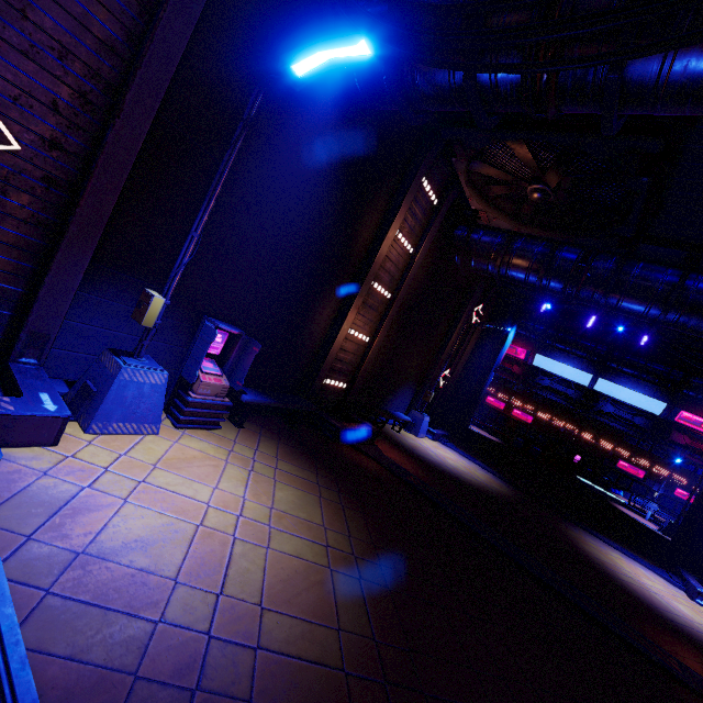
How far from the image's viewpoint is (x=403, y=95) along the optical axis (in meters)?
6.55

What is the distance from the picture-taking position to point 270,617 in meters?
3.50

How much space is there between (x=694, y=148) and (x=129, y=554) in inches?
455

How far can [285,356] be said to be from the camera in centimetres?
955

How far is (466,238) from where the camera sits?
531 inches

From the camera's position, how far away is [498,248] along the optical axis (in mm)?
12938

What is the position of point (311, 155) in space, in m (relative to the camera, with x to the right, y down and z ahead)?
(-0.87, -4.28, 7.66)

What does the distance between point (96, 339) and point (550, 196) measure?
1061 cm

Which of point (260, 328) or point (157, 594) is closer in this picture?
point (157, 594)

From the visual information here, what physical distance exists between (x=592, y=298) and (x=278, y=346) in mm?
10202

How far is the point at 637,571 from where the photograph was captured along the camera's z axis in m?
11.7

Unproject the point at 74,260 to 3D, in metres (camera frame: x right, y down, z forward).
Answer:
(-3.91, -1.28, 4.96)

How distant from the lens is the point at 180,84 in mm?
5410

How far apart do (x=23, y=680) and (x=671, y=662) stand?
9.70m

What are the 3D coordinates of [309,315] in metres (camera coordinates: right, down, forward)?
(-1.16, -0.98, 9.63)

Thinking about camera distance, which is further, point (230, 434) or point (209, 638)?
point (230, 434)

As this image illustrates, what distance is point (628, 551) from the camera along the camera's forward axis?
13.5 meters

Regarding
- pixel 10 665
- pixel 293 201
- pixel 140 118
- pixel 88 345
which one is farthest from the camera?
pixel 293 201

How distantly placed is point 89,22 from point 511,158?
346 inches

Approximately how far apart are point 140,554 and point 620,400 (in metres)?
34.5

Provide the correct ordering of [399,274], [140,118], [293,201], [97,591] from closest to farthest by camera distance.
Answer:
[97,591] → [140,118] → [293,201] → [399,274]

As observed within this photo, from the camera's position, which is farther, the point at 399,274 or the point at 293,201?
the point at 399,274

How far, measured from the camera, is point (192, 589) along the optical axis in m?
3.40
